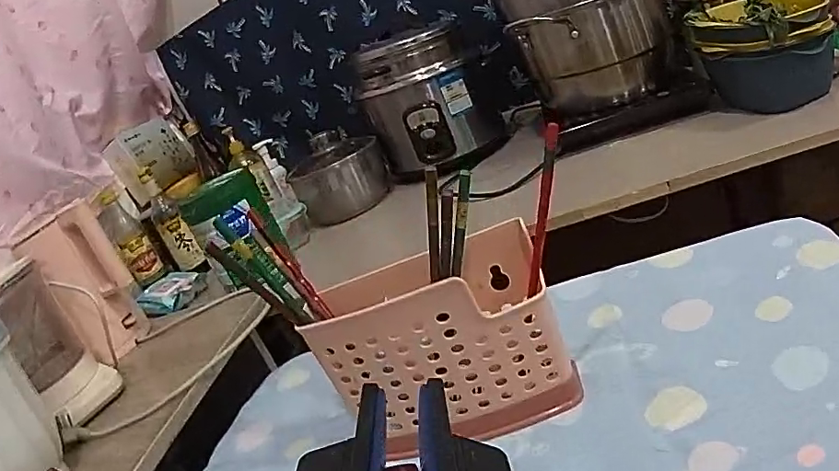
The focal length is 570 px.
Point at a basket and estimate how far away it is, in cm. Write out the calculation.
Location: (398, 330)
Endpoints: (338, 390), (552, 310)
Apparent size = sqrt((552 - 338)^2 + (390 - 310)^2) = 228 px
True size: about 17.9 cm
Depth = focal length * true size / apparent size = 570 * 17.9 / 228 = 44.8 cm
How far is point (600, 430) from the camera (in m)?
0.396
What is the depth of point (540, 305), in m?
0.404
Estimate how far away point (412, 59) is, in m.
0.954
